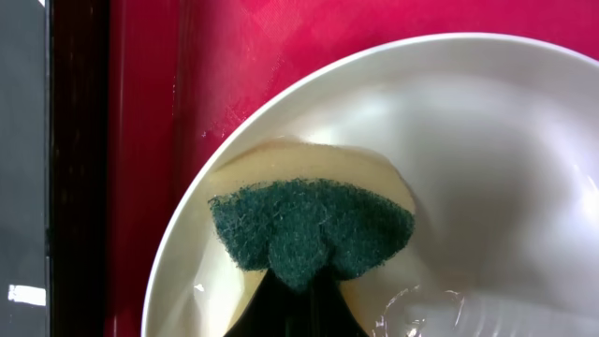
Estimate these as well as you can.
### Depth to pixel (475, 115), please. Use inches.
3.9 inches.

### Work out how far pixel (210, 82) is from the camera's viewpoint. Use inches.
3.8 inches.

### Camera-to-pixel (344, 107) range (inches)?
3.8 inches.

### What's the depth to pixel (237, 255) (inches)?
3.3 inches.

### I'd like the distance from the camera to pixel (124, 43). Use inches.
3.1 inches.

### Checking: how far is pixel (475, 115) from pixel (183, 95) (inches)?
3.7 inches.

